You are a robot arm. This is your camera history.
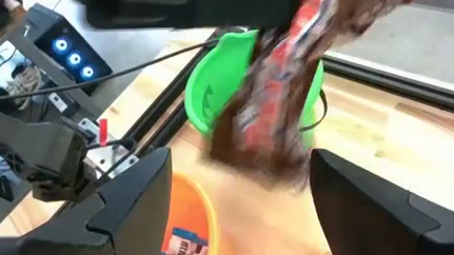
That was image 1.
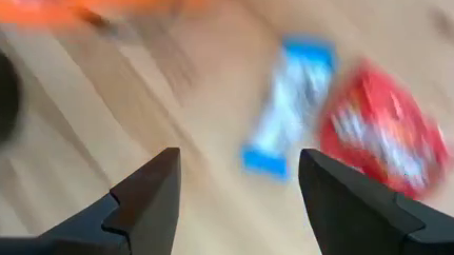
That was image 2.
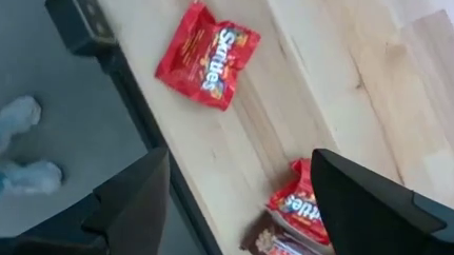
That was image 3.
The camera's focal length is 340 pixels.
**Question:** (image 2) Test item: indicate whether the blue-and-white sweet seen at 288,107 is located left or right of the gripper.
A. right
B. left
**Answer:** A. right

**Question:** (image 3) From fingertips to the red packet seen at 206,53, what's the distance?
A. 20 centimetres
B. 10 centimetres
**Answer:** A. 20 centimetres

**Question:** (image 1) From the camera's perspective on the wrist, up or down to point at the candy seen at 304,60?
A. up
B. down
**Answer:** A. up

